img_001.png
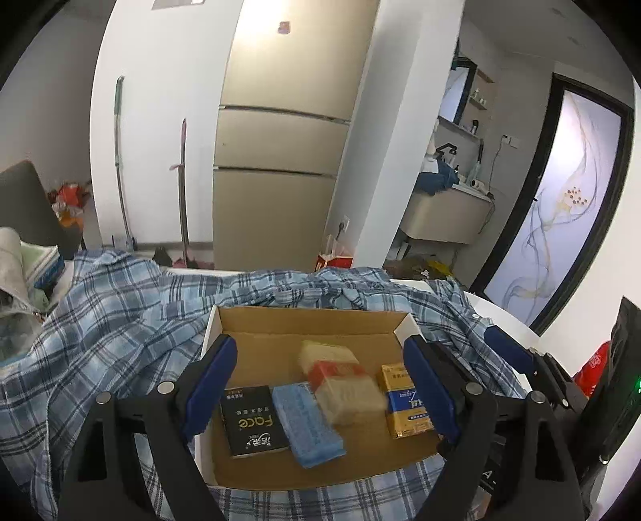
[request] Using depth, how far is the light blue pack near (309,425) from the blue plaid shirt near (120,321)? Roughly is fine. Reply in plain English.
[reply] Measured point to point, the light blue pack near (309,425) and the blue plaid shirt near (120,321) are 237 mm apart.
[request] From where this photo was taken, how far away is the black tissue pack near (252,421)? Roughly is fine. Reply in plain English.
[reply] The black tissue pack near (252,421) sits 173 mm from the camera.
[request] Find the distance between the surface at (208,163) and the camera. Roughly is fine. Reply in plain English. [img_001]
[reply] The camera is separated from the surface at (208,163) by 1226 mm.
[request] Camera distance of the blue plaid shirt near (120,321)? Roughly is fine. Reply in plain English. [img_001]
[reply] From the lens, the blue plaid shirt near (120,321) is about 213 mm away.
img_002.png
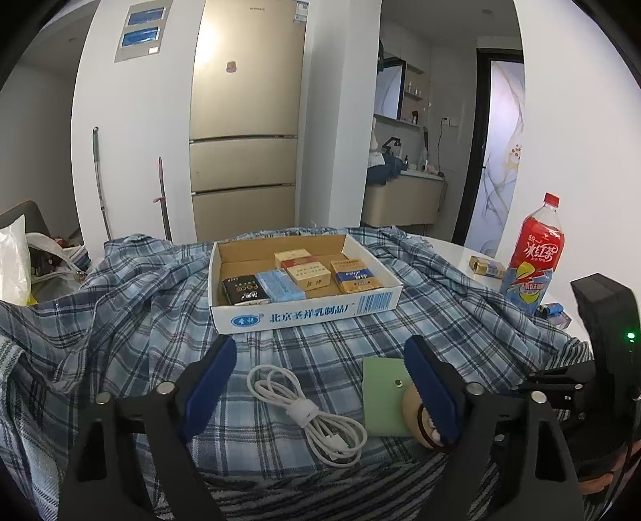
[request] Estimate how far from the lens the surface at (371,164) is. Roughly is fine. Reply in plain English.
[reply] The distance between the lens and the surface at (371,164) is 1443 mm.
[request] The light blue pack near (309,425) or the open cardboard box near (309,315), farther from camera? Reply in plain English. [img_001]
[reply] Ranking the light blue pack near (309,425) and the open cardboard box near (309,315) by depth, the farther comes out as the open cardboard box.
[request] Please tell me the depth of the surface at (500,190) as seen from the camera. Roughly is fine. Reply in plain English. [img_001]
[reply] The depth of the surface at (500,190) is 1529 mm.
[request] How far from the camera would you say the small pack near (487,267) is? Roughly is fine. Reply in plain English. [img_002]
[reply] The small pack near (487,267) has a depth from the camera of 446 mm.
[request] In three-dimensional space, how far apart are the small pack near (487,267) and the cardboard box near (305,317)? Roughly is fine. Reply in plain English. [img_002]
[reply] As the crow flies, the small pack near (487,267) to the cardboard box near (305,317) is 419 mm.
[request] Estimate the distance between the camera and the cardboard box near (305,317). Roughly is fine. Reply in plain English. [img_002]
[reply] The z-distance from the camera to the cardboard box near (305,317) is 281 mm.
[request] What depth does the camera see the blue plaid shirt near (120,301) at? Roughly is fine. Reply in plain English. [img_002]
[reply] The estimated depth of the blue plaid shirt near (120,301) from the camera is 248 mm.
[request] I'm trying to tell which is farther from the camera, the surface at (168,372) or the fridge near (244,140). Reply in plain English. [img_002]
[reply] From the camera's viewpoint, the farther of the surface at (168,372) and the fridge near (244,140) is the fridge near (244,140).
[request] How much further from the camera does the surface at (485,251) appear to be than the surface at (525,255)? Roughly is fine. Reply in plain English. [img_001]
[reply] The camera's distance to the surface at (485,251) is greater than its distance to the surface at (525,255) by 342 mm.
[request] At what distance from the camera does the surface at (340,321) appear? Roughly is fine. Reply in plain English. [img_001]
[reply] Relative to the camera, the surface at (340,321) sits at a depth of 288 mm.
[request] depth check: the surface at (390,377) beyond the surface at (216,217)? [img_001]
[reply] no
